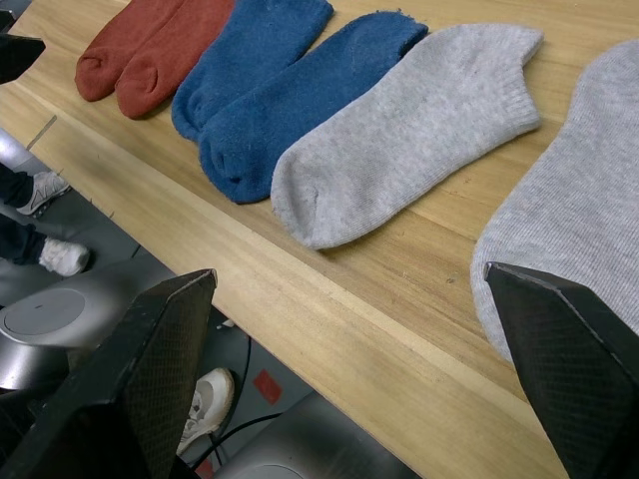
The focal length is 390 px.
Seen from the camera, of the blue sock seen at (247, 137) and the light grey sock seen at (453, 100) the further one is the blue sock.
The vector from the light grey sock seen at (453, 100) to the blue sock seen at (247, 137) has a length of 13 centimeters.
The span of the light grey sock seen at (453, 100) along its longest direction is 18 centimeters.
